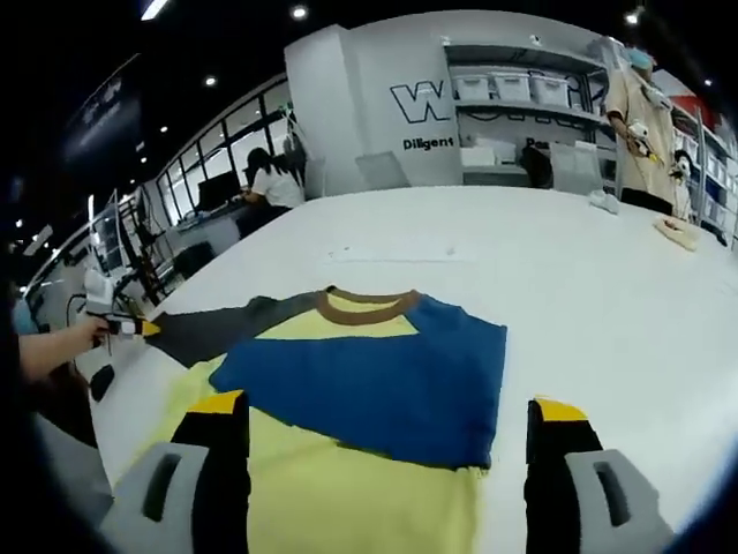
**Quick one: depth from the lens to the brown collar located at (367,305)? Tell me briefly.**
I'd say 30.1 cm.

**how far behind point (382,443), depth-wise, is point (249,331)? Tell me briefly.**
Around 13.3 cm deeper.

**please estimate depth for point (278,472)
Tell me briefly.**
Approximately 13.9 cm.

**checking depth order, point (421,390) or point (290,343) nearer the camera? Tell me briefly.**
Point (421,390) sits closer.

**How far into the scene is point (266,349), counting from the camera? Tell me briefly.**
Estimated at 25.8 cm.

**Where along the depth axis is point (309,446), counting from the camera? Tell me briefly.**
That's 15.9 cm.

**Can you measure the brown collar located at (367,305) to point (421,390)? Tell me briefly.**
Approximately 14.0 cm.

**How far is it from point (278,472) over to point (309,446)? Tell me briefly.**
Estimated: 3.7 cm.

